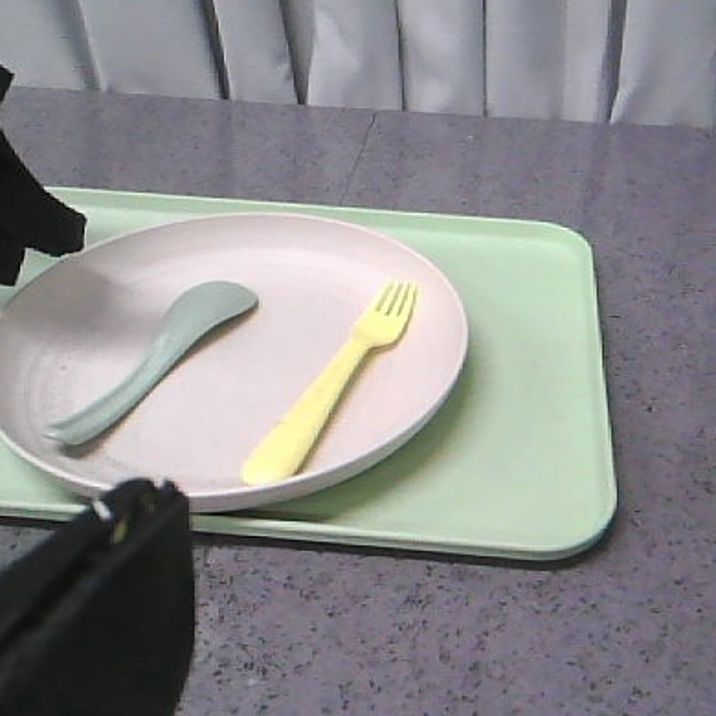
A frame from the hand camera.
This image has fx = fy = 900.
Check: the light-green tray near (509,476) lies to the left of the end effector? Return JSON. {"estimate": false}
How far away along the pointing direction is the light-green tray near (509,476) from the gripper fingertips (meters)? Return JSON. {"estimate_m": 0.248}
